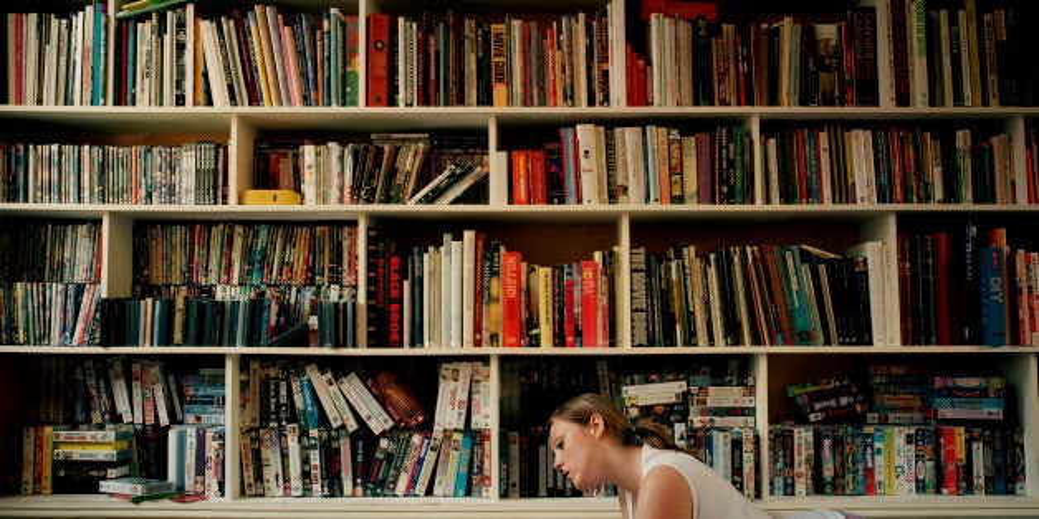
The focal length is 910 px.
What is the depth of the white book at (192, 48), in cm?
284.4
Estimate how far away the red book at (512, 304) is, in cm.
280.5
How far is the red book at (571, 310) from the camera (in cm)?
280.5
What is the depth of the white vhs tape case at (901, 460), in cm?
282.8
